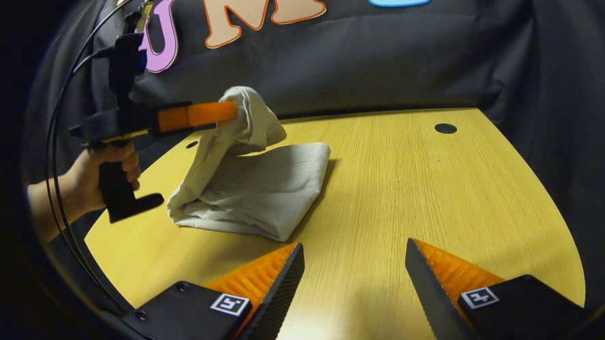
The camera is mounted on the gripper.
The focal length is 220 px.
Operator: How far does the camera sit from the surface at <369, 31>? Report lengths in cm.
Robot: 43 cm.
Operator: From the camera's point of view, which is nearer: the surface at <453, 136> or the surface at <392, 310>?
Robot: The surface at <392, 310>.
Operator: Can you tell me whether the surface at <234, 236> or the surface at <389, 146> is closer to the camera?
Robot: The surface at <234, 236>.
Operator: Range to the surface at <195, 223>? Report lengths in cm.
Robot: 38 cm.
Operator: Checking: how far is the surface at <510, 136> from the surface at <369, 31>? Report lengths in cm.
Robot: 57 cm.
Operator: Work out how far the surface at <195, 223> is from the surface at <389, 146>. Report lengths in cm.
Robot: 44 cm.
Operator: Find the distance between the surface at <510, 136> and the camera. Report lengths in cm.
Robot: 45 cm.
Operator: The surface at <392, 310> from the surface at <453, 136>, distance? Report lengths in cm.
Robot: 41 cm.
